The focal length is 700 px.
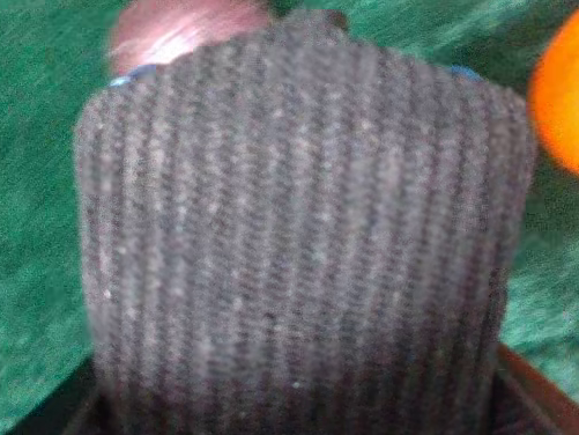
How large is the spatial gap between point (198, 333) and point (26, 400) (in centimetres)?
28.7

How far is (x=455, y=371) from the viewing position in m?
0.090

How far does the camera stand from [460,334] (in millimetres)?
88

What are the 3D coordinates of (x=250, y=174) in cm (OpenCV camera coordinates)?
(-0.4, -0.5, 7.7)

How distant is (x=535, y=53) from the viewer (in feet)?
0.988

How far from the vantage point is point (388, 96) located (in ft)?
0.259

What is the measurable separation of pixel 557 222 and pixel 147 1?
8.22 inches

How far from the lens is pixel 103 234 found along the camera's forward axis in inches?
3.26

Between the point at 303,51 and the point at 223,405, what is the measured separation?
0.143 ft

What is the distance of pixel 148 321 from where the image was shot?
0.084 m

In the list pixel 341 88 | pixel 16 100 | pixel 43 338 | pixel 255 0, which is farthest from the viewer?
pixel 43 338

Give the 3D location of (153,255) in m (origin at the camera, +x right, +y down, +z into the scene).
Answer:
(-0.016, 0.004, 0.081)

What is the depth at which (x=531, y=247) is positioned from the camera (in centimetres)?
33.4

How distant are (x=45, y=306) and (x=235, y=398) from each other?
25.6 cm

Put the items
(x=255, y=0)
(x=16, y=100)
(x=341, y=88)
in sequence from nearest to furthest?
(x=341, y=88)
(x=255, y=0)
(x=16, y=100)

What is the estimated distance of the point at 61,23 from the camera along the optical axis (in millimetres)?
276

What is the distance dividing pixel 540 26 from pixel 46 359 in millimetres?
265

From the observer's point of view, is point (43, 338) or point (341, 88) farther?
point (43, 338)

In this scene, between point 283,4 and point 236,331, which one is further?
point 283,4

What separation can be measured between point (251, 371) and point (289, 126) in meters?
0.030

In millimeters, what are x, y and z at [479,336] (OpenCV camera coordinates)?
(24, 15, 90)

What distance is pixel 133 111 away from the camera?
0.079 meters
